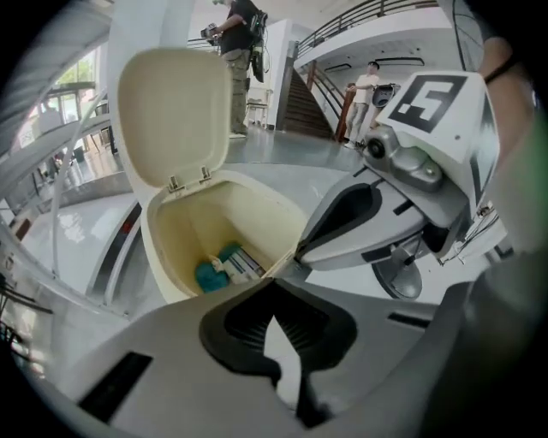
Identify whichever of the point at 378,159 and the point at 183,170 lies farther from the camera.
point at 183,170
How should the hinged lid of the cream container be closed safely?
Swing it down gently on its hinges, keeping fingers and gripper jaws clear of the rim.
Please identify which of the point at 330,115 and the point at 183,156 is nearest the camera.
point at 183,156
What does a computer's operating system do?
It manages the computer's hardware and lets other programs run on it.
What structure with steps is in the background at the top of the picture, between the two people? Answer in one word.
Staircase
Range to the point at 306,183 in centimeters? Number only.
66.7
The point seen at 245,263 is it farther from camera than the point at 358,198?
yes
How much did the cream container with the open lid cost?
I can't tell its price from the photo.
